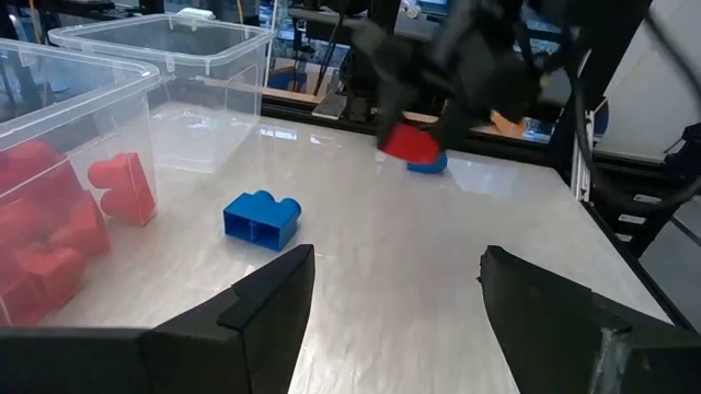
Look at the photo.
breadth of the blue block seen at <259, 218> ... 72 mm.
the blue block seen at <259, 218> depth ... 342 mm.
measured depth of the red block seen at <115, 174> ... 304 mm.
